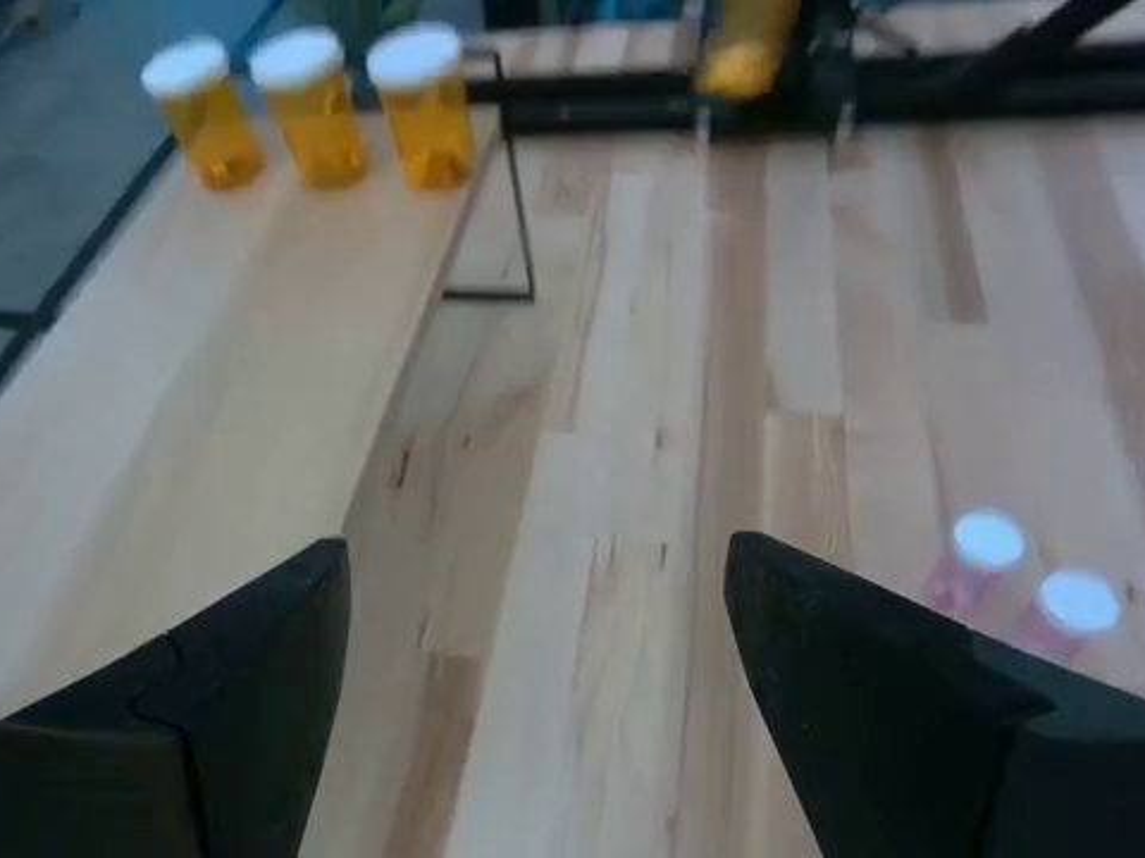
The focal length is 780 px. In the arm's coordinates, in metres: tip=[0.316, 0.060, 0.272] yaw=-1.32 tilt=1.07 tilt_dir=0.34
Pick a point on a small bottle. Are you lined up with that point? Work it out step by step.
Small bottle: at (986, 551)
Where the gripper would land if lowered straight down: below the picture
Error right in the picture ≈ 0.174 m
Error up in the picture ≈ 0.115 m
Picture right, in the arm's axes = (cos(yaw), sin(yaw)) = (cos(-1.32), sin(-1.32)) = (0.248, -0.969)
Picture up, in the arm's axes = (-sin(yaw), cos(yaw)) = (0.969, 0.248)
Move = error right * picture right + error up * picture up = 0.174 * (0.248, -0.969) + 0.115 * (0.969, 0.248) = (0.155, -0.140) m
Goal = tip + move = (0.316, 0.060) + (0.155, -0.140) = (0.471, -0.080) m
Length of the move = sqrt(0.155^2 + (-0.140)^2) = 0.209 m
Lined up (within 0.02 m)? 0.209 >= 0.02, so no
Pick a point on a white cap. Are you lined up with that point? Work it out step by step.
White cap: at (418, 51)
Where the gripper would land if lowered straight down: below the picture
Error right in the picture ≈ -0.043 m
Error up in the picture ≈ 0.317 m
Picture right, in the arm's axes = (cos(yaw), sin(yaw)) = (cos(-1.32), sin(-1.32)) = (0.248, -0.969)
Picture up, in the arm's axes = (-sin(yaw), cos(yaw)) = (0.969, 0.248)
Move = error right * picture right + error up * picture up = -0.043 * (0.248, -0.969) + 0.317 * (0.969, 0.248) = (0.297, 0.120) m
Goal = tip + move = (0.316, 0.060) + (0.297, 0.120) = (0.613, 0.180) m
Length of the move = sqrt(0.297^2 + 0.120^2) = 0.320 m
Lined up (within 0.02 m)? 0.320 >= 0.02, so no
